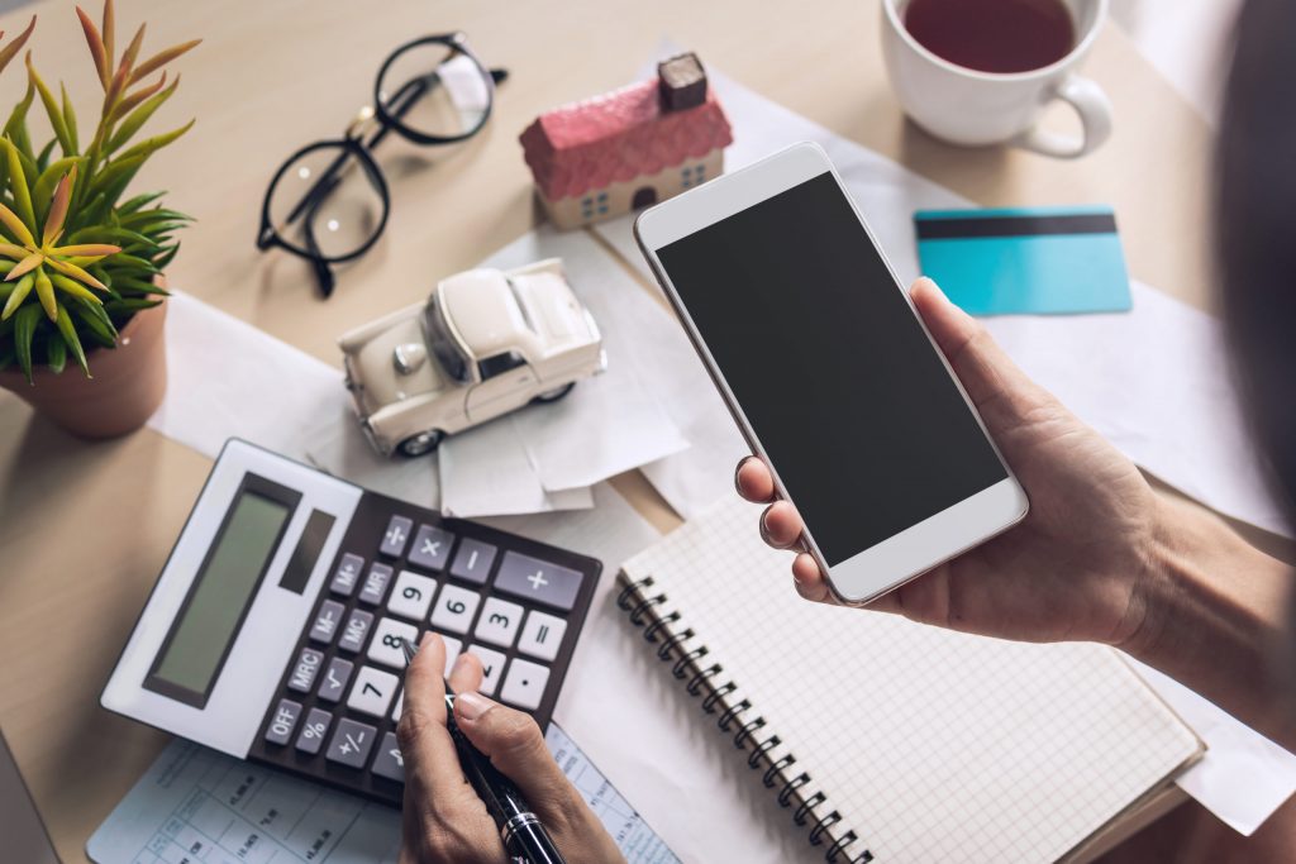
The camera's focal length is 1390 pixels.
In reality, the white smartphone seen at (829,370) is 2.8 inches wide.
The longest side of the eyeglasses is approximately 4.7 inches.
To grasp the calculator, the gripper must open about 4.6 inches.
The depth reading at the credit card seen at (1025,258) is 22.5 inches.
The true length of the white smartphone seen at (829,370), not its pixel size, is 6.0 inches.
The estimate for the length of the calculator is 6.7 inches.
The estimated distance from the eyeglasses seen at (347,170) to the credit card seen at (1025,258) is 11.2 inches.
